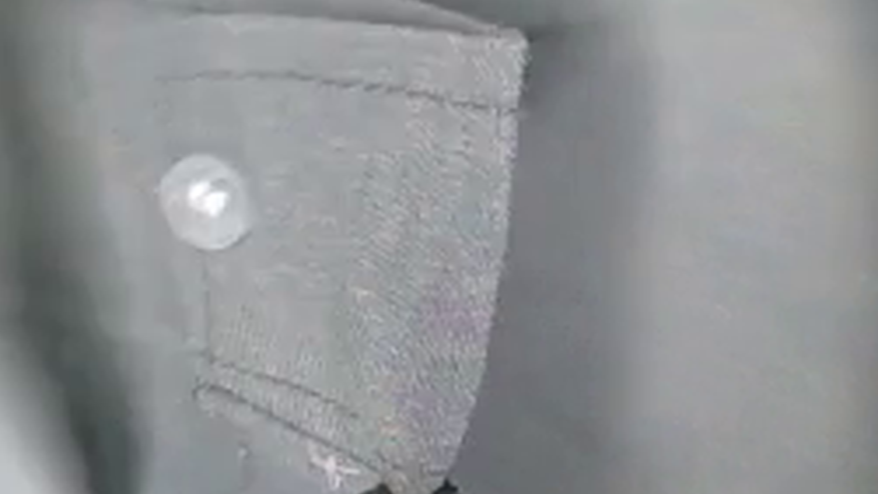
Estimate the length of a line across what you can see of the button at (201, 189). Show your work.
Actual size: about 1.4 cm
Endpoints: (190, 156), (221, 249)
Size in pixels = sqrt((221 - 190)^2 + (249 - 156)^2) = 98 px
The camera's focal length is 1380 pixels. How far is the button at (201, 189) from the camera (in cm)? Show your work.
Distance from the camera = focal length * actual size / size in pixels = 1380 * 1.4 / 98 = 19.7 cm
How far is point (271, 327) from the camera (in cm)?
20.8
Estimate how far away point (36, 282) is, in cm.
21.7
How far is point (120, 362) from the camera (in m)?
0.221
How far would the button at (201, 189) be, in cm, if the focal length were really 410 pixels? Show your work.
Distance from the camera = focal length * actual size / size in pixels = 410 * 1.4 / 98 = 5.9 cm
